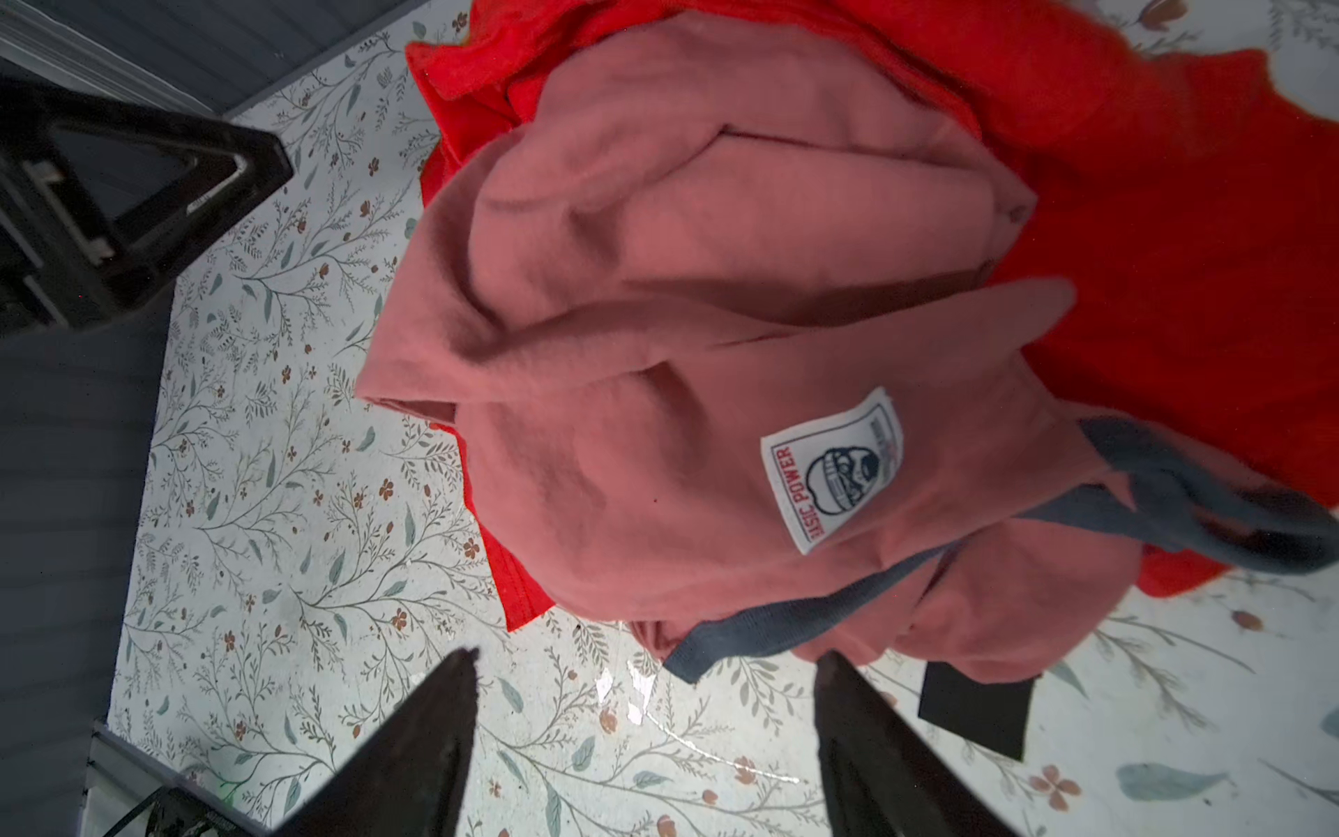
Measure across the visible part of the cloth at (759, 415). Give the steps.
True size ≈ 21.1 cm
Edges: (573, 612), (999, 165)
Apparent size = sqrt((999 - 573)^2 + (612 - 165)^2) = 617 px
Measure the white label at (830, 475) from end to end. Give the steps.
True size ≈ 3.9 cm
Edges: (776, 499), (902, 445)
Apparent size = sqrt((902 - 776)^2 + (499 - 445)^2) = 137 px
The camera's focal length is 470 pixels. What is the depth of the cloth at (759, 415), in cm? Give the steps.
Depth = focal length * true size / apparent size = 470 * 21.1 / 617 = 16.1 cm
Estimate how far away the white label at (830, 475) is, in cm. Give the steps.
Depth = focal length * true size / apparent size = 470 * 3.9 / 137 = 13.4 cm
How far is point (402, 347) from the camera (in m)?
0.148
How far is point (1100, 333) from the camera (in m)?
0.192
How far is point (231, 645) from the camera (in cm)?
45.6
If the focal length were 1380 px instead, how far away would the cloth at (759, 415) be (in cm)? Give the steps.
Depth = focal length * true size / apparent size = 1380 * 21.1 / 617 = 47.2 cm
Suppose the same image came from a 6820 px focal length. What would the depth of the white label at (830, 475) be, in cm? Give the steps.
Depth = focal length * true size / apparent size = 6820 * 3.9 / 137 = 194.1 cm
